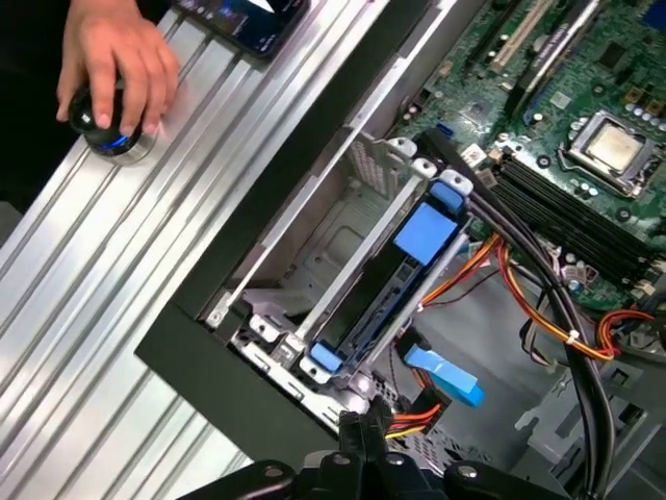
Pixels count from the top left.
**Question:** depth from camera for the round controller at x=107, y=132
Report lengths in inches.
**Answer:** Around 14.8 in.

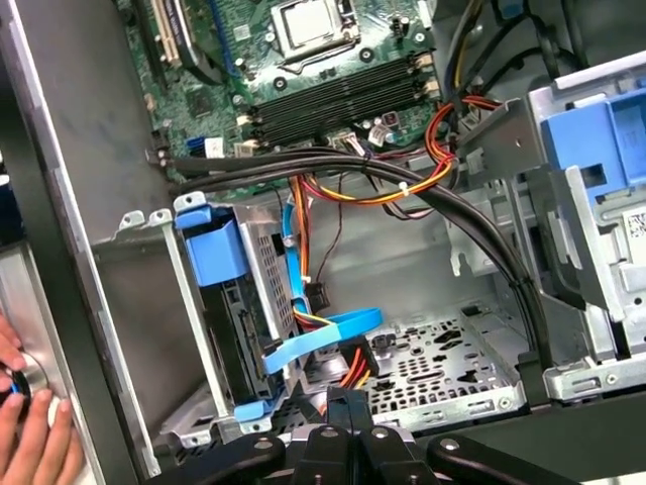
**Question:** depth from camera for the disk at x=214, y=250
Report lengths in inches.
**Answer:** Around 8.1 in.

